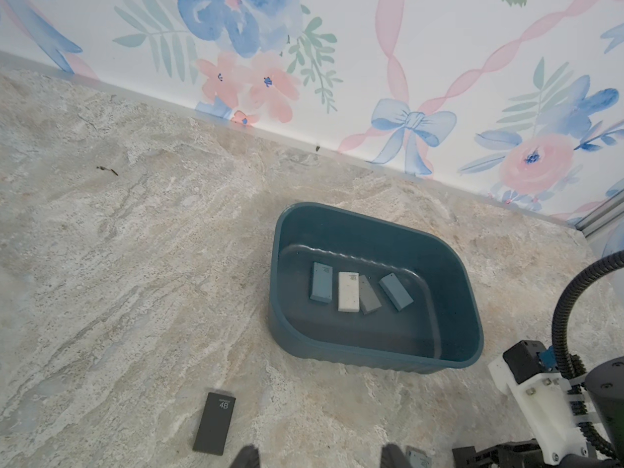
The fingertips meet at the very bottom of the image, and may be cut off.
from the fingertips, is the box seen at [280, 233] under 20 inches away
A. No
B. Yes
B.
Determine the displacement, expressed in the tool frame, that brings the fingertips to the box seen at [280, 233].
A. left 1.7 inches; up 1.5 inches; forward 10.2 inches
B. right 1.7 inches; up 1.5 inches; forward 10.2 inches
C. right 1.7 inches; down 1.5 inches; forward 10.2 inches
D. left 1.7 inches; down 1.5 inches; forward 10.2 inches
D.
